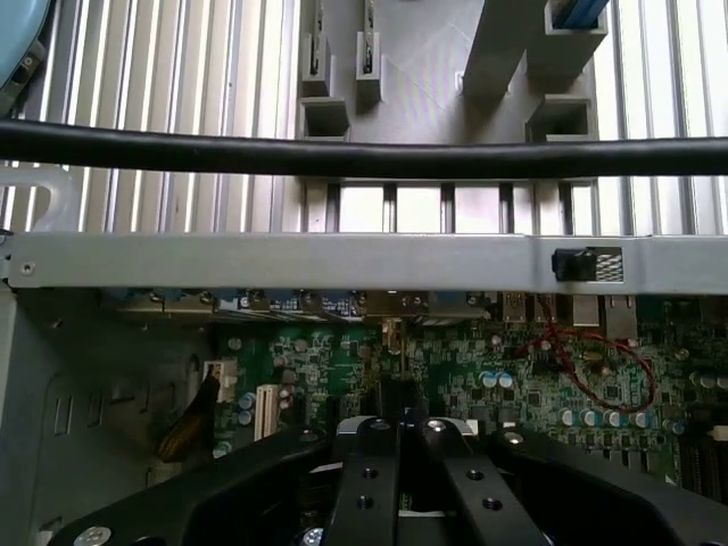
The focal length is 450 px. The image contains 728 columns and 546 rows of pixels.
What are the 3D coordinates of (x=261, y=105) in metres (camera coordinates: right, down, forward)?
(-0.073, -0.124, 0.320)

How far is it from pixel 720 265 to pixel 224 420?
0.836ft

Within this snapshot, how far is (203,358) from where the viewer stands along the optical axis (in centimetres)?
27.5

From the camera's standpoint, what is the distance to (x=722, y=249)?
0.124 metres

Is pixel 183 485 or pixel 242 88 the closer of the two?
pixel 183 485

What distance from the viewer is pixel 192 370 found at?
266mm

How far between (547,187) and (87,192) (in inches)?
12.71

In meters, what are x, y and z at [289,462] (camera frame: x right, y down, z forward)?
(-0.016, 0.041, 0.099)

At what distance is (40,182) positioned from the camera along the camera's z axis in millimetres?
175

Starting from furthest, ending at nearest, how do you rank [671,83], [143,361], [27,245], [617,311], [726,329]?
[671,83] → [726,329] → [617,311] → [143,361] → [27,245]

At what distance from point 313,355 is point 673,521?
0.220m

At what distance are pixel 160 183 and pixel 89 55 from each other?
4.72 inches

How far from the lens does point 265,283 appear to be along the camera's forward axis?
129mm

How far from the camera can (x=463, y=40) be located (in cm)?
31.5

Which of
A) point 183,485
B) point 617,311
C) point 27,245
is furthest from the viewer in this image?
point 617,311

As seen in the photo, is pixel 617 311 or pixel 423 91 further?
pixel 423 91

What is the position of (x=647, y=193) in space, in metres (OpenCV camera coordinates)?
(0.193, -0.057, 0.300)

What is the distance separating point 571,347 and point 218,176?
258 millimetres

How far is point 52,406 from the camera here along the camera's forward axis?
0.154 m

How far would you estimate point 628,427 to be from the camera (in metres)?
0.258

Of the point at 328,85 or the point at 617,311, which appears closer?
the point at 617,311

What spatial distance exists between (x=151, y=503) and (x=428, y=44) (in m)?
0.324

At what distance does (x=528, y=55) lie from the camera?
299mm
